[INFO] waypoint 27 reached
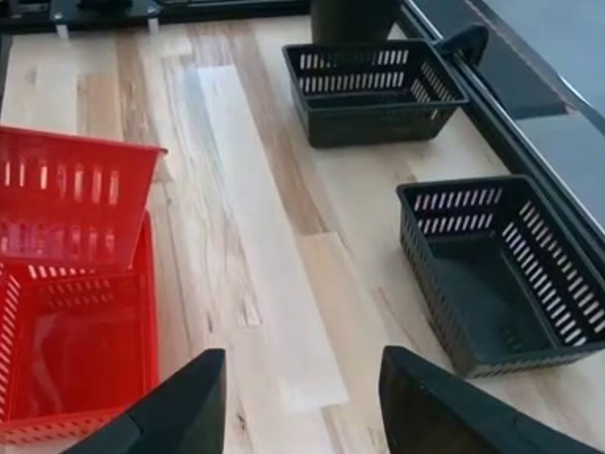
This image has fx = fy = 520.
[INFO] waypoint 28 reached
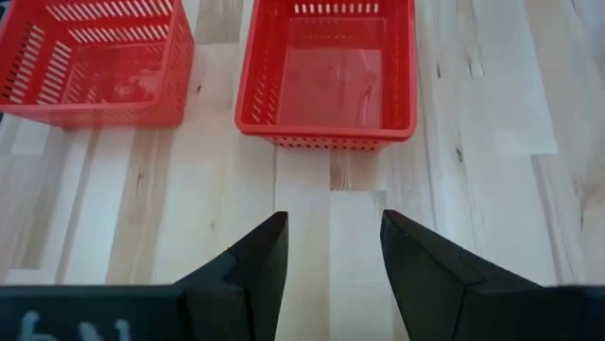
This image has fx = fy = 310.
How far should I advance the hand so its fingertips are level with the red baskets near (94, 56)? around 9.0 in
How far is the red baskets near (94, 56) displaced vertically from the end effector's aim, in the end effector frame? up 2.2 in
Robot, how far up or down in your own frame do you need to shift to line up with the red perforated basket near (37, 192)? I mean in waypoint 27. up 0.7 in
